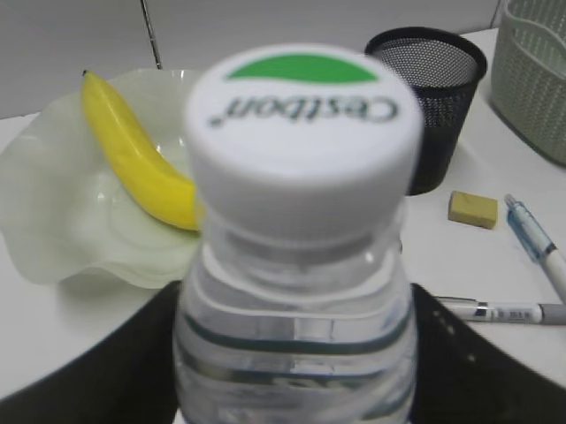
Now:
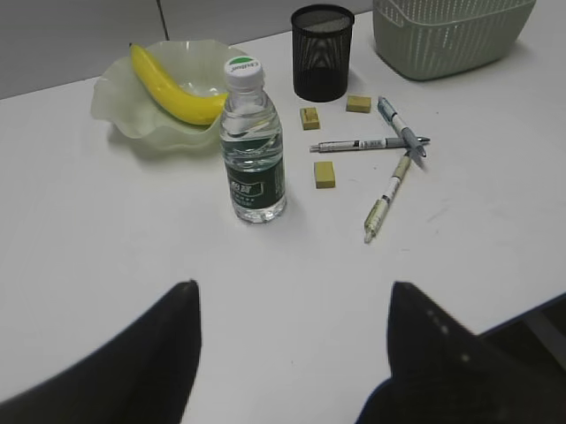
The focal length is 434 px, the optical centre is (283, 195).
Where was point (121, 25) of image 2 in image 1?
[78, 35]
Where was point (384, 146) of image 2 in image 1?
[537, 320]
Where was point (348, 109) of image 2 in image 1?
[452, 216]
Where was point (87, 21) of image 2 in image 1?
[19, 28]
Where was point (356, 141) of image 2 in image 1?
[481, 307]
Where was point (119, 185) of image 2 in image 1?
[12, 363]
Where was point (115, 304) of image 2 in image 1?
out of view
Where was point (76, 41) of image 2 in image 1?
[2, 58]
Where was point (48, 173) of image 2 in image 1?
out of view
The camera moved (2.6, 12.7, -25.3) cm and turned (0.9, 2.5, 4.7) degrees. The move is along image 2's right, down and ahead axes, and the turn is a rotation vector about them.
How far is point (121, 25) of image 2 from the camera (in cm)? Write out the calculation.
In image 1: (78, 35)
Lens distortion: small
With the camera's turn undone = (78, 35) rotated by (-0.9, -2.5, -4.7) degrees = (43, 58)
Parallax in x = 43 - 121 = -78 px
Pixels from centre = 43 - 283 = -240 px
Depth = (focal length * move right - pixels from centre * move ahead) / parallax = (434 * 2.6 - (-240) * (-25.3)) / (-78) = (1128.4 - 6072) / (-78) = -4943.6 / (-78) = 63.4 cm
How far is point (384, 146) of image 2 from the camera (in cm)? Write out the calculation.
In image 1: (537, 320)
Lens distortion: small
With the camera's turn undone = (537, 320) rotated by (-0.9, -2.5, -4.7) degrees = (523, 304)
Parallax in y = 304 - 146 = 158 px
Pixels from centre = 304 - 195 = 109 px
Depth = (focal length * move down - pixels from centre * move ahead) / parallax = (434 * 12.7 - 109 * (-25.3)) / 158 = (5511.8 - (-2757.7)) / 158 = 8269.5 / 158 = 52.3 cm
